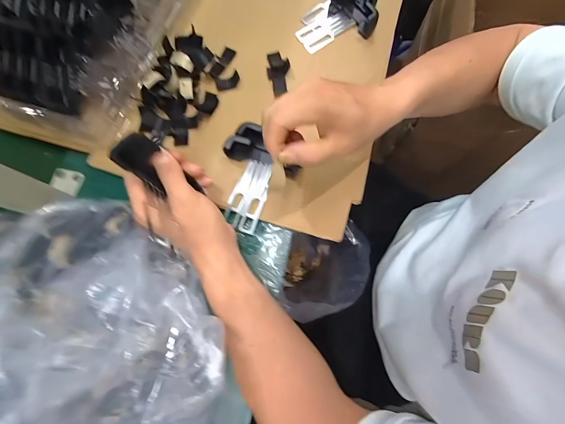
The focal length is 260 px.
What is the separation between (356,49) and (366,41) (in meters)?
0.020

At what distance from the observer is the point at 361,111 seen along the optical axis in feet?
0.767

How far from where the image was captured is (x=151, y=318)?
21.2 cm

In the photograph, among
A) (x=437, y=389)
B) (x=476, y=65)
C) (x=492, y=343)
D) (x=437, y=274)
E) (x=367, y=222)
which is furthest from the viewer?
(x=367, y=222)

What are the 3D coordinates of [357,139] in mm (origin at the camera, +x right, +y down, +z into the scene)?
(70, -68, 245)

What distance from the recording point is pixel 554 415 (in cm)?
15.6

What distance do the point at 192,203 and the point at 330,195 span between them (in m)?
0.182

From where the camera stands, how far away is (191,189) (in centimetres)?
26.0

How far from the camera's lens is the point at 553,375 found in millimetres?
168

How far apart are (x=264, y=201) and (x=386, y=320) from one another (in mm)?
232

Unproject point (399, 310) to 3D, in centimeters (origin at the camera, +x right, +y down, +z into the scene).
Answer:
(15.8, 13.3, 35.5)

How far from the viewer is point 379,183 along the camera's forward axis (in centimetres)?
56.3

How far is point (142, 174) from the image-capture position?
0.255 meters

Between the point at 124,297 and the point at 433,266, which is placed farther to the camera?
the point at 433,266

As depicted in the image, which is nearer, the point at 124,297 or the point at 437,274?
the point at 124,297

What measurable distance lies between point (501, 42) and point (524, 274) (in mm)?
263

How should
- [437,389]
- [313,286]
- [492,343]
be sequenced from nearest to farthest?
[492,343], [437,389], [313,286]

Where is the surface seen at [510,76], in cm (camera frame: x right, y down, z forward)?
(24.7, -14.6, 28.6)

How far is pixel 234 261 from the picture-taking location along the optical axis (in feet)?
0.903

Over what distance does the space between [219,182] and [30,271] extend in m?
0.224

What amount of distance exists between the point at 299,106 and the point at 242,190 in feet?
0.532

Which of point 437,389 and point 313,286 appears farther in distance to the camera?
point 313,286

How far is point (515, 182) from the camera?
27.5 cm
